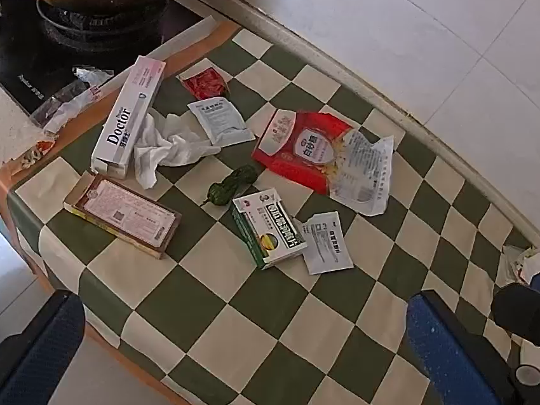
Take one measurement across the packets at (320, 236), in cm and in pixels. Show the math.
True size ≈ 8.9 cm
Opposite edges: (314, 215), (331, 272)
Size in pixels = √((331 - 314)² + (272 - 215)²) = 59 px
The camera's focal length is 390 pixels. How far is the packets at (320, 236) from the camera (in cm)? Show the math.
Distance from the camera = focal length · true size / size in pixels = 390 · 8.9 / 59 = 58.8 cm
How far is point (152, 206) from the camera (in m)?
0.470
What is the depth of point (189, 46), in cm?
70.2
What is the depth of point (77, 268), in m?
0.414
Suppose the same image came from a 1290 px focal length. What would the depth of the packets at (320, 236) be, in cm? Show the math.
Distance from the camera = focal length · true size / size in pixels = 1290 · 8.9 / 59 = 194.6 cm
